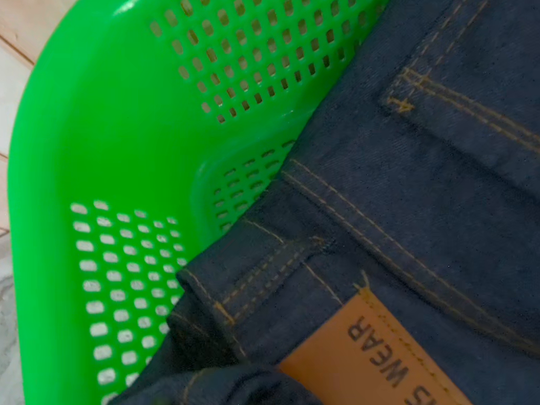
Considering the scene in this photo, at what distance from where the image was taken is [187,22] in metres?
0.13

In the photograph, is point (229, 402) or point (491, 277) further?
point (491, 277)

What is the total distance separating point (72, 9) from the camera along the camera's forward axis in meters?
0.12

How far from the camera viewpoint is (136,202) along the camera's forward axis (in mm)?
152

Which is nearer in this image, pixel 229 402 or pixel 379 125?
pixel 229 402

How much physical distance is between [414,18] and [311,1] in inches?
1.56

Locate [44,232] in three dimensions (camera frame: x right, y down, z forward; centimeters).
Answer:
(-7.7, 1.0, 10.8)

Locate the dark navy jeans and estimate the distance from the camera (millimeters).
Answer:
(536,176), 133 millimeters

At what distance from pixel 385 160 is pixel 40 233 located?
133mm

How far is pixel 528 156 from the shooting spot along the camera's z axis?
13.4 cm

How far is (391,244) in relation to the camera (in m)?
0.15

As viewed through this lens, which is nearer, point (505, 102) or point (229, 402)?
point (229, 402)

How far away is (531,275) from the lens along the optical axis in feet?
0.43

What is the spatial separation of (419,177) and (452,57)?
0.134 feet

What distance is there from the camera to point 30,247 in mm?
104

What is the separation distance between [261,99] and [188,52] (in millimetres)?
49

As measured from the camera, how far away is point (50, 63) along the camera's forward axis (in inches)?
4.77

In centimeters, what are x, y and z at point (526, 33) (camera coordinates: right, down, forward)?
(8.0, -5.1, 13.5)
